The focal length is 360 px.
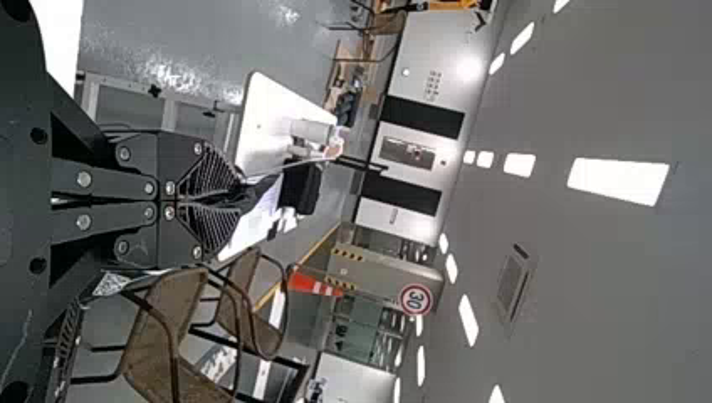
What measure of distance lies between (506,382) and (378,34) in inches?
160.00

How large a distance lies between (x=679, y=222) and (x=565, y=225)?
131.3 cm

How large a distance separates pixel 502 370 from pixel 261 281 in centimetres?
282.5

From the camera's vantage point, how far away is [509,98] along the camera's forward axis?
6.532 meters

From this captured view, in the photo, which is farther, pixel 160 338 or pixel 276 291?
pixel 276 291

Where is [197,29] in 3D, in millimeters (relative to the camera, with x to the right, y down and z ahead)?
(-820, -882, 1859)

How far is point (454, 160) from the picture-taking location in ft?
29.353

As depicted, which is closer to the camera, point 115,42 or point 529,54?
point 115,42

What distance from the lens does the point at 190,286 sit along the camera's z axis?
1536 mm

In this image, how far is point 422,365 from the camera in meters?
7.453

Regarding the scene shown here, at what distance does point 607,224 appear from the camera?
2711 mm

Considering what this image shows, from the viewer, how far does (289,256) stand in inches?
204.17

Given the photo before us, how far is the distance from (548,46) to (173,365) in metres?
5.918

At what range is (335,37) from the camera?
13.860 ft

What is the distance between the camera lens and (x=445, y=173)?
8.982m

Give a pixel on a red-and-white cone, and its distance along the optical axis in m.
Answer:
[311, 282], 4.851 m

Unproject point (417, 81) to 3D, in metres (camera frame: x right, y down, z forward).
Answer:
(1.508, -2.951, 9.001)

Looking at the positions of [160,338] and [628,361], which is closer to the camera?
[160,338]
